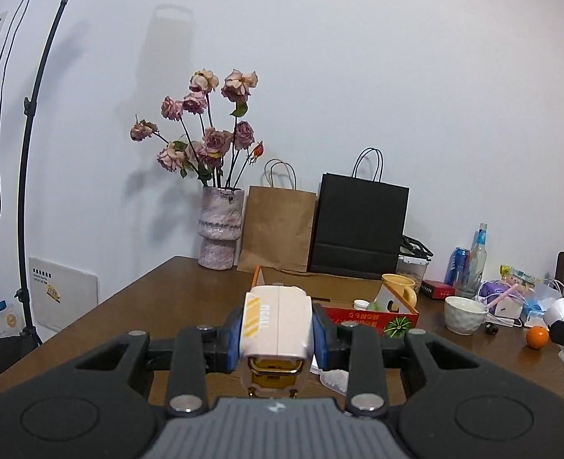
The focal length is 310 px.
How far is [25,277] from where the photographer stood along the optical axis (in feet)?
2.350

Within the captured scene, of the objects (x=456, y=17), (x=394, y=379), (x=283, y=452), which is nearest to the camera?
(x=283, y=452)

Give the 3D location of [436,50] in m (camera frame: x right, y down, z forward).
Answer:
(0.564, -0.655, 0.888)

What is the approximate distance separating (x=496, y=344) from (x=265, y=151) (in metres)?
0.869

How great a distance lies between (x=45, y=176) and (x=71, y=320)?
0.632 m

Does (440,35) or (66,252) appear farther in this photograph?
(66,252)

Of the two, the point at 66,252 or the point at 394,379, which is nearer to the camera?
the point at 394,379

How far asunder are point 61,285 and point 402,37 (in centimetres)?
166.6

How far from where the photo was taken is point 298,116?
3.125 ft

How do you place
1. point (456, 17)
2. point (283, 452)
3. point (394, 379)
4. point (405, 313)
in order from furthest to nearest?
point (456, 17)
point (405, 313)
point (394, 379)
point (283, 452)

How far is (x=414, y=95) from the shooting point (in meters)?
0.919

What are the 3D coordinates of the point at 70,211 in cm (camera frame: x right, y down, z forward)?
(-84.7, -7.7, 103.5)

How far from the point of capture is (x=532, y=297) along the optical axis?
77.7cm

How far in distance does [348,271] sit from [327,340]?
810mm

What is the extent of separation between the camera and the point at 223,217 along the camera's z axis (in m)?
0.882

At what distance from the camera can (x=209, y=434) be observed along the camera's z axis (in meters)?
0.048

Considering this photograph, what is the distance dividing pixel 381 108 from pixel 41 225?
143.3 centimetres

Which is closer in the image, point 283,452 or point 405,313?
point 283,452

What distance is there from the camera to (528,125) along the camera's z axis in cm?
89.6

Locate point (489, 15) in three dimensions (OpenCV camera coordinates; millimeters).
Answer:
(873, -904, 840)

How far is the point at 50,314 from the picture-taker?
1.092 metres

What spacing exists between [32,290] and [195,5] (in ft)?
4.669

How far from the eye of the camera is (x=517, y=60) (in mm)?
860
